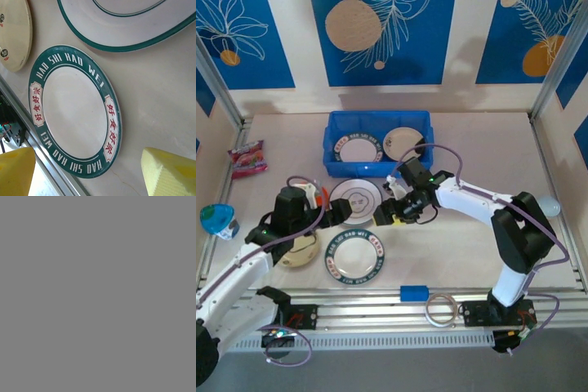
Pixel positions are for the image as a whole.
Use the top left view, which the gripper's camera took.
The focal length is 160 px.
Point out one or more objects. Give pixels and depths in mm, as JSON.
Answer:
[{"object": "lettered plate", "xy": [75, 110], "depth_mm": 225}]

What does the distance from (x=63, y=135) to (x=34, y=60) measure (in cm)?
13.5

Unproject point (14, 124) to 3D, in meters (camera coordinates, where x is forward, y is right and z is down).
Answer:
(0.356, -0.192, 0.062)

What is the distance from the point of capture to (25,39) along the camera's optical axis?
0.875 feet

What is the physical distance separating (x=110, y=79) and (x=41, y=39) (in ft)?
0.461

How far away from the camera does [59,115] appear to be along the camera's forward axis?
25.1 cm

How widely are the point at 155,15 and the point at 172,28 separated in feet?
0.077

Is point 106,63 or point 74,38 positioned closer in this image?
point 106,63

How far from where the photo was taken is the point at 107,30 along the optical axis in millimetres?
157

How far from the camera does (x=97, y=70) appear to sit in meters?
0.168

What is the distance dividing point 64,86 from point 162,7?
15.2cm

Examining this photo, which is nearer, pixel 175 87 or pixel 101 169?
pixel 175 87

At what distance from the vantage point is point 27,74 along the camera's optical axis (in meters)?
0.292

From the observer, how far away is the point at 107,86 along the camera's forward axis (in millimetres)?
165

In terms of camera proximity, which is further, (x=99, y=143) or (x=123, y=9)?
(x=99, y=143)

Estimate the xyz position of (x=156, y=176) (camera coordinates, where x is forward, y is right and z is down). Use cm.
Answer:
(7.8, 2.8, 3.7)

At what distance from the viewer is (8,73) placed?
0.344m

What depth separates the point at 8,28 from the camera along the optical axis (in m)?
0.295
